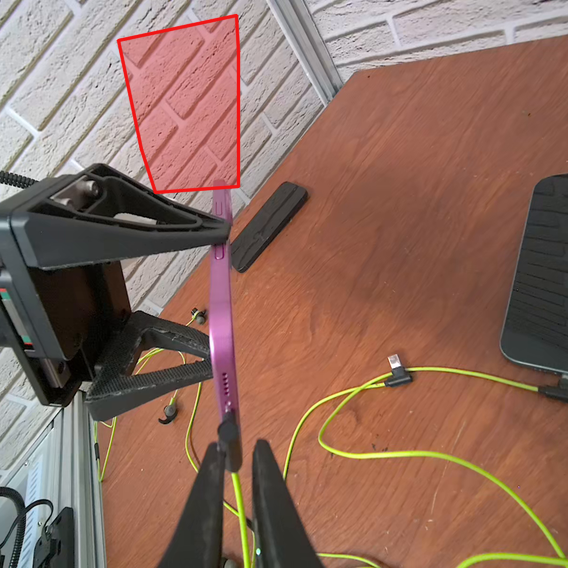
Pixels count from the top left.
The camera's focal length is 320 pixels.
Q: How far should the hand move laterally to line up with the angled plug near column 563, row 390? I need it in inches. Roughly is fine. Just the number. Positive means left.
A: -7
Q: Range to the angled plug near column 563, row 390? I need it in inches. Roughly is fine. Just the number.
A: 7
